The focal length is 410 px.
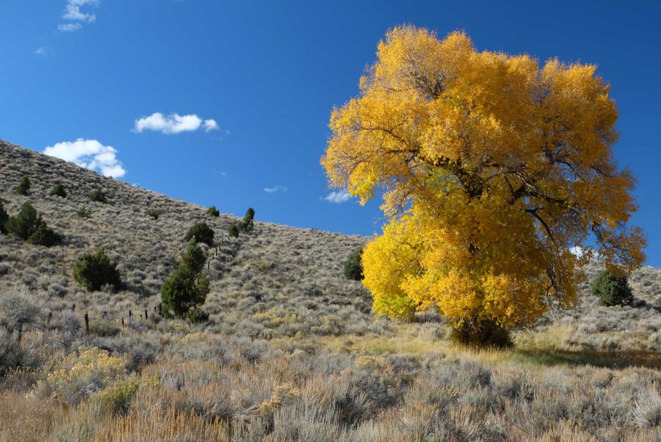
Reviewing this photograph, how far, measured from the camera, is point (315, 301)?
2634 centimetres

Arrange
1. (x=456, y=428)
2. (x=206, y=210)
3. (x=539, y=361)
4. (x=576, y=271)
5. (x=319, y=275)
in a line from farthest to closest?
(x=206, y=210)
(x=319, y=275)
(x=576, y=271)
(x=539, y=361)
(x=456, y=428)

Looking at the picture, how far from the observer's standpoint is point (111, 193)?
5600 centimetres

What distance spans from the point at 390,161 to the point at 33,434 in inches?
421

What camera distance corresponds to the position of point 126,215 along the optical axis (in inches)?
1833

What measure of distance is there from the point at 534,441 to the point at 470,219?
8496mm

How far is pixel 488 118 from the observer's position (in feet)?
38.4

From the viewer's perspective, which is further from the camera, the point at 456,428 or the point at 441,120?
the point at 441,120

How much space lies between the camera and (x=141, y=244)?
36094 mm

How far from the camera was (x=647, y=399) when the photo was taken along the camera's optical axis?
20.2 feet

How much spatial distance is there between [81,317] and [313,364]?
1095 cm

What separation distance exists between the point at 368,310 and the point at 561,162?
15.4 meters

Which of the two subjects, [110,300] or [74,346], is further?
[110,300]

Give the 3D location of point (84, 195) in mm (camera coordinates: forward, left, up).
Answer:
(51531, 30860, 3244)

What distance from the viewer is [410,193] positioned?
526 inches

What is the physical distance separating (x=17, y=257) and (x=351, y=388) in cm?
3005

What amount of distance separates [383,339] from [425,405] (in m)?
13.0

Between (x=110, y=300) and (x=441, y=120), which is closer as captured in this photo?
(x=441, y=120)

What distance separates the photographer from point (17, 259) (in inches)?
1083

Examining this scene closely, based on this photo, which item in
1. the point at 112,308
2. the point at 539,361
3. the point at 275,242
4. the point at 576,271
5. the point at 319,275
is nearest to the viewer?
the point at 539,361

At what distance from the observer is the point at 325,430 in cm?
451

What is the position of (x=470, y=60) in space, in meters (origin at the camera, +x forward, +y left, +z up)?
(12.92, -4.42, 5.06)

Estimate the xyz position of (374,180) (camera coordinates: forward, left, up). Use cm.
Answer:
(1355, -146, 132)
